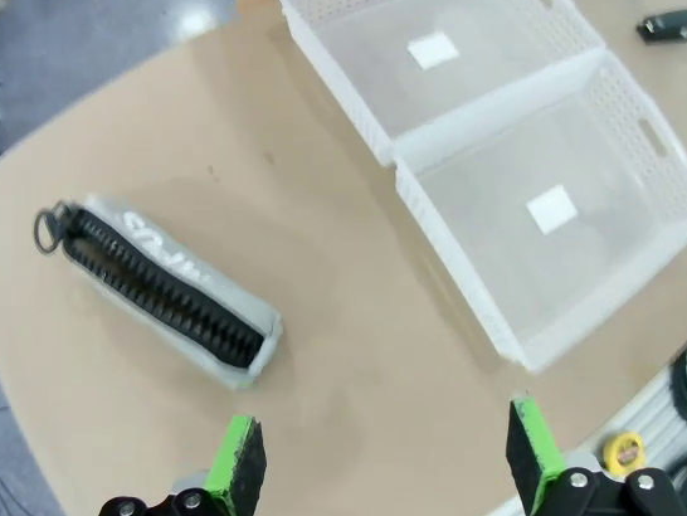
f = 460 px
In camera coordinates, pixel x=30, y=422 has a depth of 37 centimetres.
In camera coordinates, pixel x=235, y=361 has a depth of 32 centimetres.
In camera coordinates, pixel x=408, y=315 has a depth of 41 centimetres.
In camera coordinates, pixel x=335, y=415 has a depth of 39 centimetres.
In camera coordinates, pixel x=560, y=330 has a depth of 36 centimetres.
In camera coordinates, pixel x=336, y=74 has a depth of 38 centimetres.
